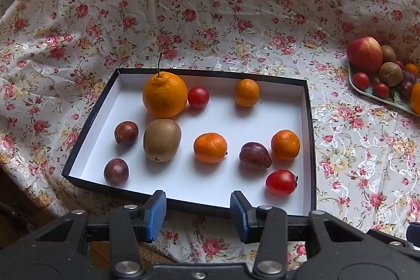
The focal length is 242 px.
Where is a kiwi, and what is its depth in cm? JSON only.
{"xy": [162, 140], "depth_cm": 30.6}
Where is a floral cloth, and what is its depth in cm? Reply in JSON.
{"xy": [197, 10], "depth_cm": 42.6}
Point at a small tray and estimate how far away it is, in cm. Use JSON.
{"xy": [369, 90], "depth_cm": 37.2}
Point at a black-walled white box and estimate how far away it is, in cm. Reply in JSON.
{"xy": [305, 97], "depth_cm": 33.7}
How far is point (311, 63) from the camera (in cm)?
42.4
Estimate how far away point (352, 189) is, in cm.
28.0
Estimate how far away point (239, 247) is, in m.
0.267
